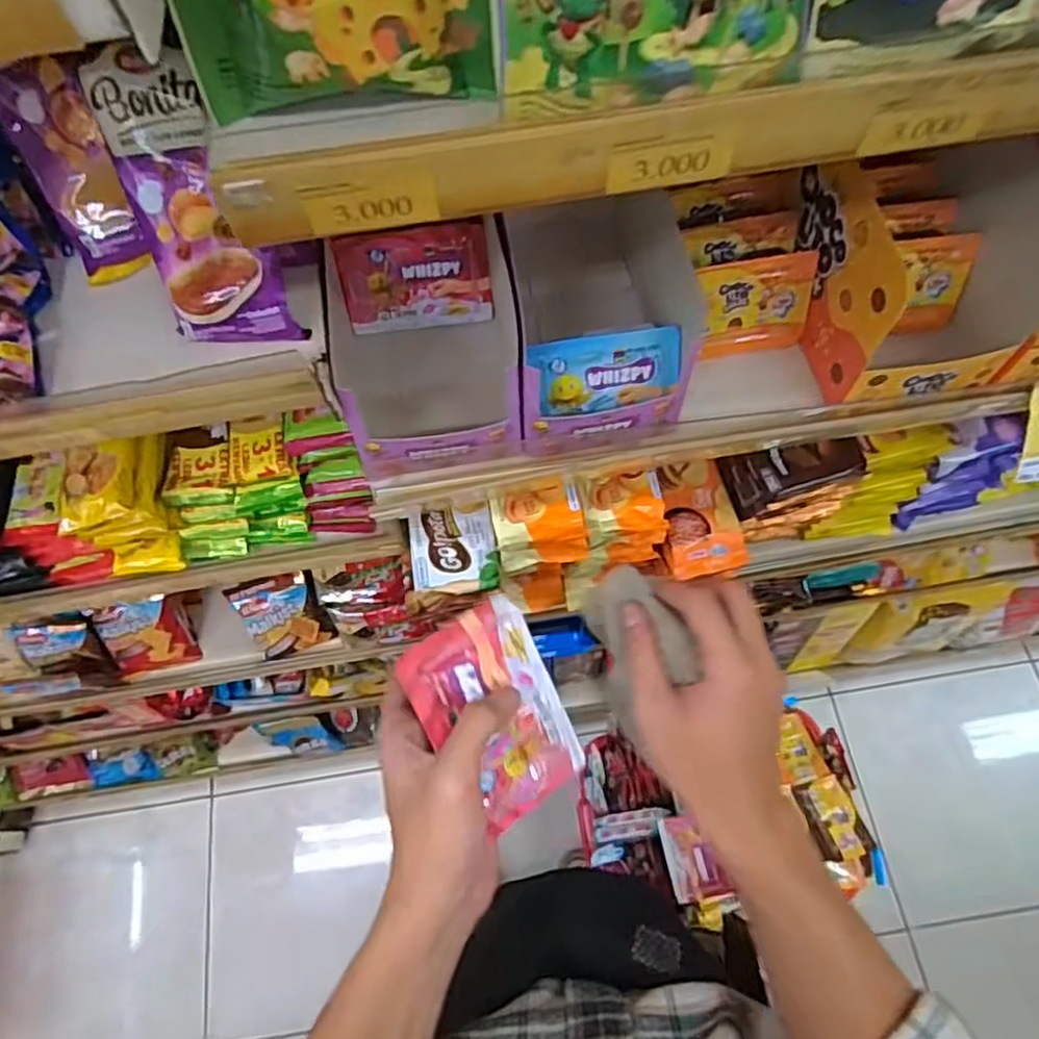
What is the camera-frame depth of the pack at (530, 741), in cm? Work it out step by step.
Edge pixels: (445, 624), (536, 807)
Actual size across the line of sight ≈ 10.6 cm
Apparent size = √((536 − 445)² + (807 − 624)²) = 204 px
Focal length ≈ 700 px
Distance from the camera = focal length × actual size ÷ apparent size = 700 × 10.6 ÷ 204 = 36.4 cm
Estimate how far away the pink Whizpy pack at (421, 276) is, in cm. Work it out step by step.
Edge pixels: (340, 289), (490, 268)
Actual size across the line of sight ≈ 11.2 cm
Apparent size = √((490 − 340)² + (289 − 268)²) = 151 px
Distance from the camera = focal length × actual size ÷ apparent size = 700 × 11.2 ÷ 151 = 51.9 cm
